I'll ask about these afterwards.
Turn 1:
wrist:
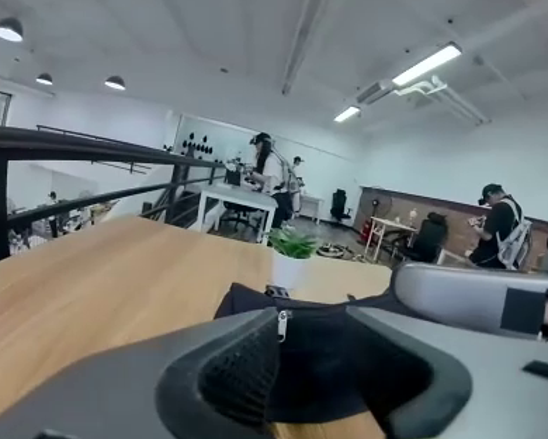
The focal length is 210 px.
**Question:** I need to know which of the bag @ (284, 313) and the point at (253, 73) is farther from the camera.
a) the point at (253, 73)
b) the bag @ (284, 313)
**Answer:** a

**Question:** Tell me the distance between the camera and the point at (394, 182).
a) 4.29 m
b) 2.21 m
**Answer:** a

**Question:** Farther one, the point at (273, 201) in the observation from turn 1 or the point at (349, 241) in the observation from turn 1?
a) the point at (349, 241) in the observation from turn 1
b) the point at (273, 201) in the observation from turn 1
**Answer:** a

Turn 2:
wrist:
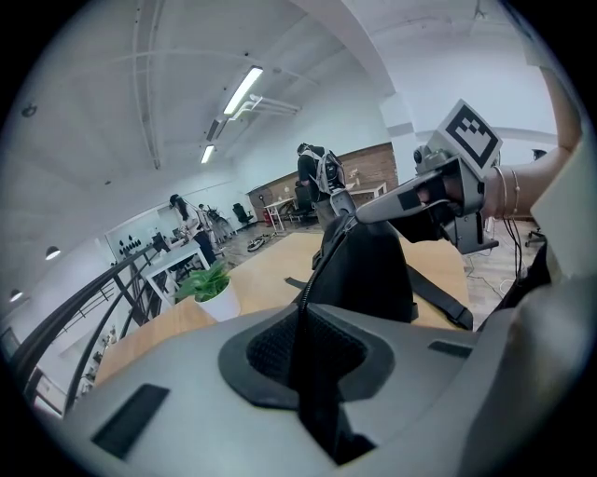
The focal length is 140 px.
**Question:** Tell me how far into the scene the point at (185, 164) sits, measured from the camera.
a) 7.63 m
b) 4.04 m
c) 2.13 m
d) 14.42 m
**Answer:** b

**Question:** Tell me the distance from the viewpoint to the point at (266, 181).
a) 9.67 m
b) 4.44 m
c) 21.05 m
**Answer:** b

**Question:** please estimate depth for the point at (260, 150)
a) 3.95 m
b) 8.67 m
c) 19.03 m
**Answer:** a

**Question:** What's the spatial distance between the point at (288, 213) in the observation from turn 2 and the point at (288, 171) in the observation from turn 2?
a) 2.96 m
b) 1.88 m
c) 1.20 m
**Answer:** c

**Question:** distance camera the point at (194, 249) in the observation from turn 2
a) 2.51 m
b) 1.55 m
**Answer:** b

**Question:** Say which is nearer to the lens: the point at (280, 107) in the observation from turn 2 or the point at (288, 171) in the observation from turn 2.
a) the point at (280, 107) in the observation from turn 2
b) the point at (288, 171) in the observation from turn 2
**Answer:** a

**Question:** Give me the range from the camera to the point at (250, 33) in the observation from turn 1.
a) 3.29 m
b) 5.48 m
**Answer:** a

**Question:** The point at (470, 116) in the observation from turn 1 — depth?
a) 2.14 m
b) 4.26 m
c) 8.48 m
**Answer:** a

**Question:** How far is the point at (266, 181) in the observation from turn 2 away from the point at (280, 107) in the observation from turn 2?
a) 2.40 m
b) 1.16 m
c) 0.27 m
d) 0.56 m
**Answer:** a

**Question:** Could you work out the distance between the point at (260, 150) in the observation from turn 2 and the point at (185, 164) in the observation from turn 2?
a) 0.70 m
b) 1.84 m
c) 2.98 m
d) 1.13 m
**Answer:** c

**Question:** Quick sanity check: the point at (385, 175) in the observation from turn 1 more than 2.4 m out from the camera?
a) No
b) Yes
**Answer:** b

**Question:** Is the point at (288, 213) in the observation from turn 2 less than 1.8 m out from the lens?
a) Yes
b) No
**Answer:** b

